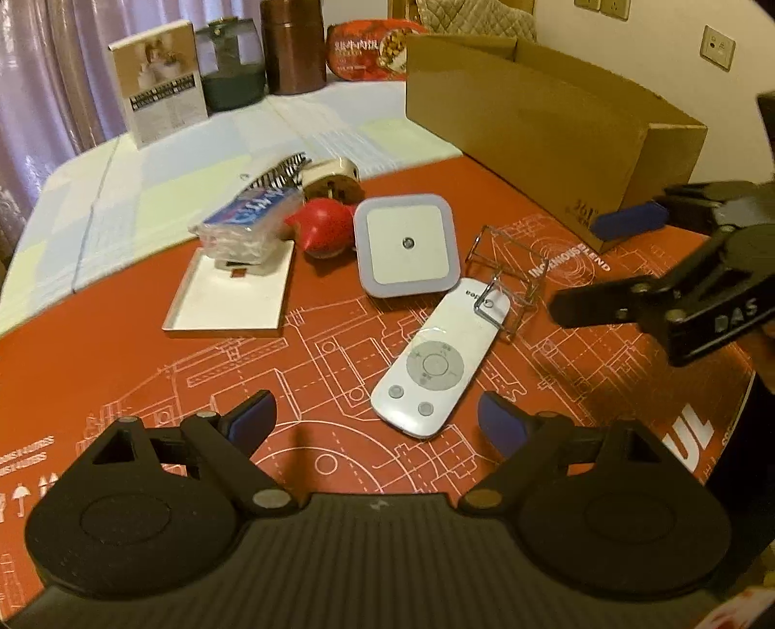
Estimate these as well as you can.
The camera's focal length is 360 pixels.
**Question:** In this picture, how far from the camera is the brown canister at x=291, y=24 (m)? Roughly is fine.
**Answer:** 0.46

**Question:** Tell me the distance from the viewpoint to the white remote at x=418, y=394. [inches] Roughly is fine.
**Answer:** 7

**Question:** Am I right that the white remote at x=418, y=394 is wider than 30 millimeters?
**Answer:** Yes

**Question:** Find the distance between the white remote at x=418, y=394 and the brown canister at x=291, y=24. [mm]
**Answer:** 613

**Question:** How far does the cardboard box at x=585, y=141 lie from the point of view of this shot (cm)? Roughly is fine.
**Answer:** 24

